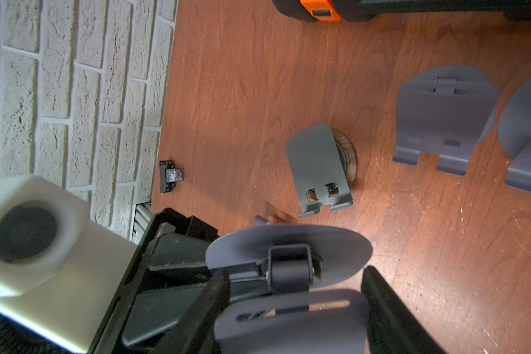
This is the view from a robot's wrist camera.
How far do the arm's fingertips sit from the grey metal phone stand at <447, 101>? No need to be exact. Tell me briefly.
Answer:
About 14 centimeters straight-line.
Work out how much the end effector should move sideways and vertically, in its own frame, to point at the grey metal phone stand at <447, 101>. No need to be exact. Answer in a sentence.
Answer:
Move 10 centimeters to the right and 5 centimeters up.
